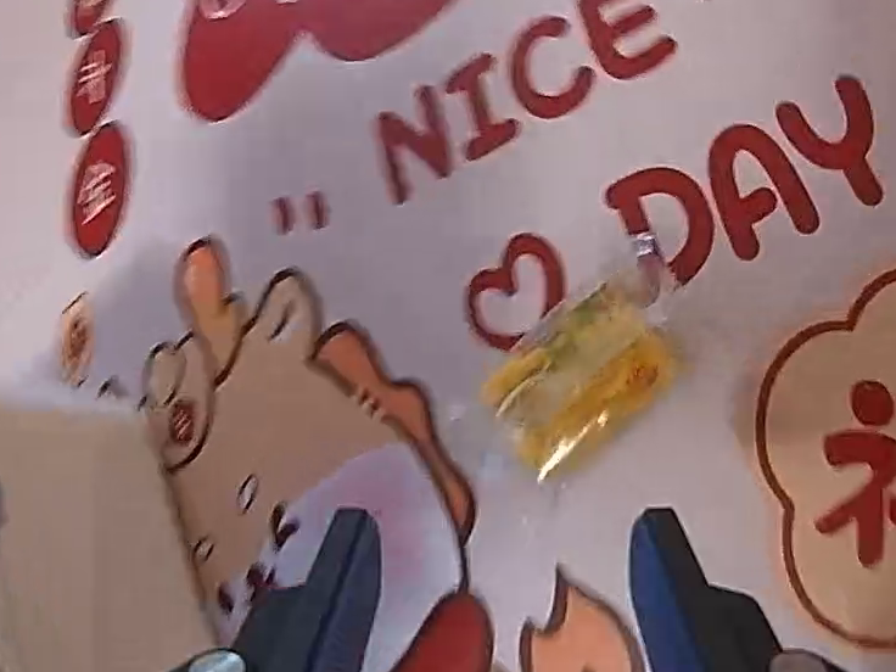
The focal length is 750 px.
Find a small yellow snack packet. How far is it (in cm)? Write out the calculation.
Position in the image: (598, 360)
Opposite edges: (554, 310), (638, 411)
Apparent size = sqrt((638 - 554)**2 + (411 - 310)**2) = 131 px
Real size ~ 2.9 cm
Depth = focal length * real size / apparent size = 750 * 2.9 / 131 = 16.6 cm
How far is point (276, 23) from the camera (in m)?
0.243
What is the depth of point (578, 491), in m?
0.174
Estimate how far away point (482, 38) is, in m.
0.201
